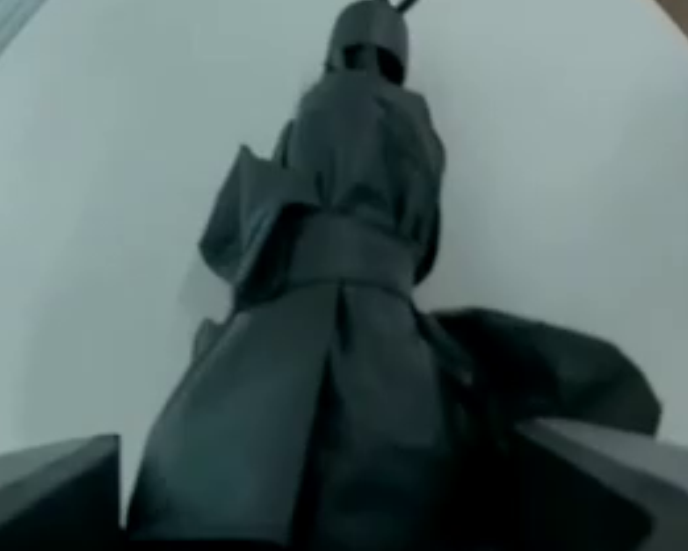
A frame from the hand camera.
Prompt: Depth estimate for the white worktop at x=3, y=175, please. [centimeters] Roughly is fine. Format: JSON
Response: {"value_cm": 23}

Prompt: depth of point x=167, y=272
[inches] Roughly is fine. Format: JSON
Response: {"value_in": 8}

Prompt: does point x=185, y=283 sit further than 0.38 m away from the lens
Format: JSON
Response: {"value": false}

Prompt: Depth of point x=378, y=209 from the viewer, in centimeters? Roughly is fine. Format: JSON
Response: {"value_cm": 12}

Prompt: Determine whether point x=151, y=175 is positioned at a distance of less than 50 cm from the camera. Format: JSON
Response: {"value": true}

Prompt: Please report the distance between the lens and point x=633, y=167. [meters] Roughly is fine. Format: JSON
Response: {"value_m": 0.22}

